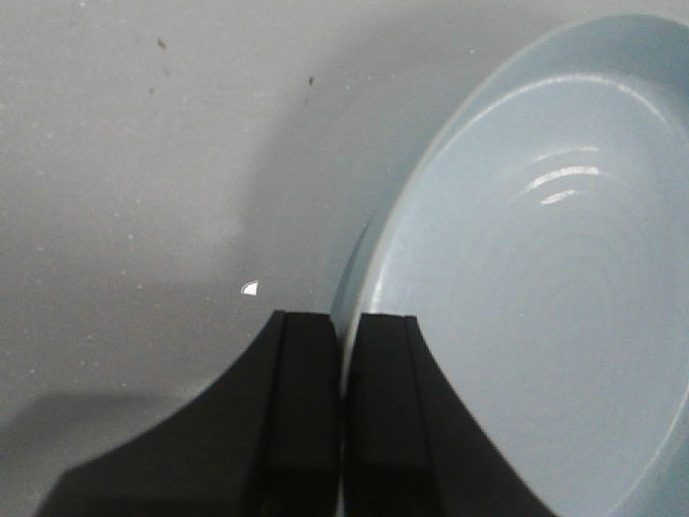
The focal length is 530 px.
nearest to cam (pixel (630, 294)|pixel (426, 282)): pixel (426, 282)
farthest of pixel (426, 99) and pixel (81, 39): pixel (426, 99)
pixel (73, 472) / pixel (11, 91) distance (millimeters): 71
